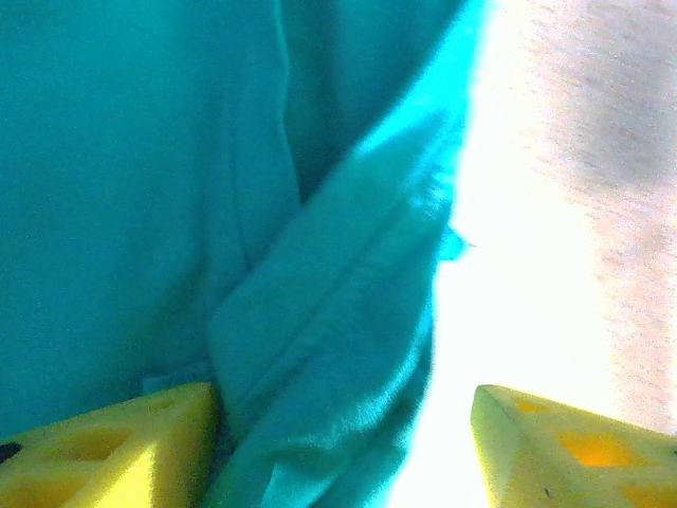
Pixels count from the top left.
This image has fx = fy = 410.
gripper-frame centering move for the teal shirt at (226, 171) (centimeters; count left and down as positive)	(3.4, -4.0)
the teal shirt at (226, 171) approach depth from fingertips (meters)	0.046
